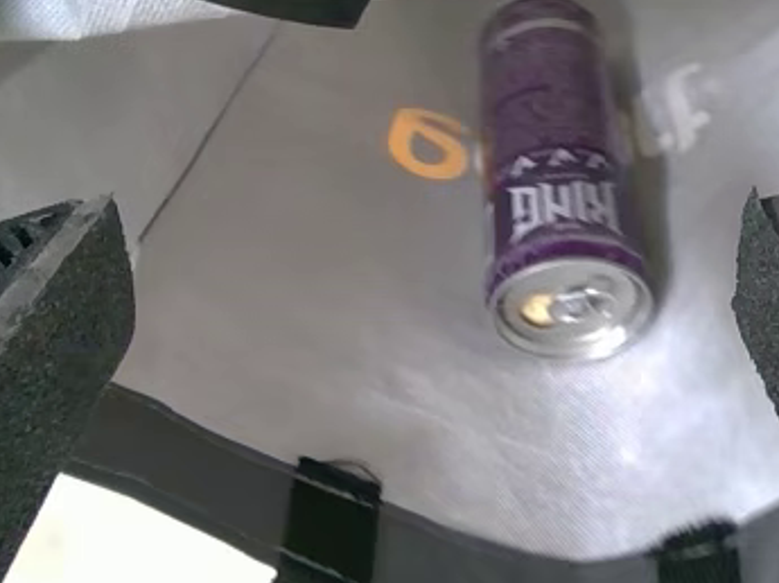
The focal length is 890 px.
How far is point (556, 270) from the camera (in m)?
0.285
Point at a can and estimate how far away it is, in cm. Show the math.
Position in the image: (554, 166)
Edges: (486, 194), (620, 165)
Size in pixels = sqrt((620 - 486)^2 + (194 - 165)^2) = 137 px
True size ≈ 4.9 cm
Depth = focal length * true size / size in pixels = 890 * 4.9 / 137 = 31.8 cm
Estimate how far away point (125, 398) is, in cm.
23.1
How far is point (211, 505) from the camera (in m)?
0.224
